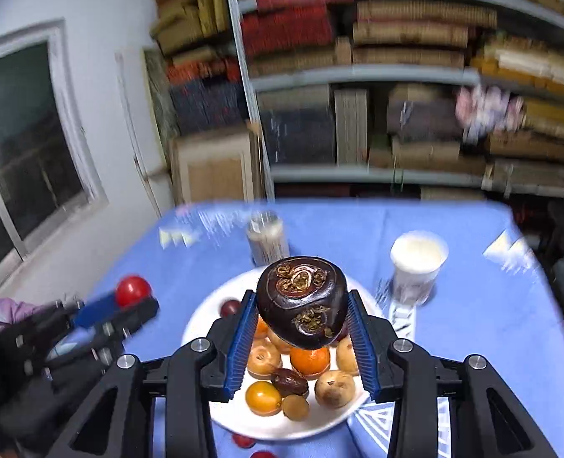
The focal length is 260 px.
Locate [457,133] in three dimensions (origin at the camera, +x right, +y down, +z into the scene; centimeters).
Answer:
(82.9, -46.3, 96.1)

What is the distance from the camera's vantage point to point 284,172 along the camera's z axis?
4.716 feet

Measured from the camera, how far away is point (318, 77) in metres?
1.069

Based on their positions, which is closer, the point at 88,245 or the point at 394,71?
the point at 394,71

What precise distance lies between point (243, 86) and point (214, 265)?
3.885 feet

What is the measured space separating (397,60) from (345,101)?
33.8 centimetres

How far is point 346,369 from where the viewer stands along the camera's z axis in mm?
242

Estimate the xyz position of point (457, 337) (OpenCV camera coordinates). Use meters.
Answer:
(0.226, 0.142, 0.257)

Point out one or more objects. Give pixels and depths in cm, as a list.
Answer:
- plate (268, 428): 20.8 cm
- dark brown fruit (302, 307): 10.5 cm

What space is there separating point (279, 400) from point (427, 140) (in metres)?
1.234

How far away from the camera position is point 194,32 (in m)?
1.138

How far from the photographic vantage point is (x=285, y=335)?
4.13 inches

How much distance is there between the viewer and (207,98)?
1395 mm

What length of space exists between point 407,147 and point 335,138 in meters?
0.374

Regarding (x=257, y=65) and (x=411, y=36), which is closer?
(x=411, y=36)

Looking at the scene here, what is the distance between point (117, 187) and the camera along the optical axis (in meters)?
1.266

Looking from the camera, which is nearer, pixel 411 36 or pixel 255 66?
pixel 411 36

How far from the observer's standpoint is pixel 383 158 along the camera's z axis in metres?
1.193
